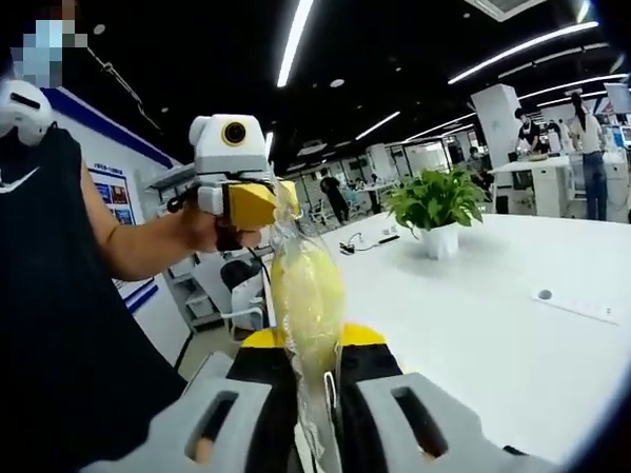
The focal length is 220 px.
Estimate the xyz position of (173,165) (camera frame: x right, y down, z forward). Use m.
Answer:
(-2.462, -1.197, 3.130)

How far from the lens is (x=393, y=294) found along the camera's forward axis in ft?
2.100

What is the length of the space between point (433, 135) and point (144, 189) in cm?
632.7

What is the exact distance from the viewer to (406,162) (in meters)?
5.154

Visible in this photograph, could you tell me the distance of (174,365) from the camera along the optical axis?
1605 millimetres

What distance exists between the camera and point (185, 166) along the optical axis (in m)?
2.037

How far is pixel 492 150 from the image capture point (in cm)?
350.9

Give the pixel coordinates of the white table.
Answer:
(503,304)

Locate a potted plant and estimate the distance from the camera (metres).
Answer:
(436,204), 0.614 metres

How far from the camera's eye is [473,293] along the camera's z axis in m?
0.477

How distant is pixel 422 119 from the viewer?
15.596ft

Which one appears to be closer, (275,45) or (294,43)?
(294,43)

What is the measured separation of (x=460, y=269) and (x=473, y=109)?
18.412 feet

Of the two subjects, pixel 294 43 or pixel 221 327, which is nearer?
pixel 294 43

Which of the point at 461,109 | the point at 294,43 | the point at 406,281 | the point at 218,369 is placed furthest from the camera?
the point at 461,109

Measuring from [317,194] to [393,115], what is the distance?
9.265ft

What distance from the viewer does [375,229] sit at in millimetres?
1451

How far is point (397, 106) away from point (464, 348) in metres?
5.186

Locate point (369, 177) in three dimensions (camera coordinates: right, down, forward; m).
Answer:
(1.427, -1.558, 5.626)
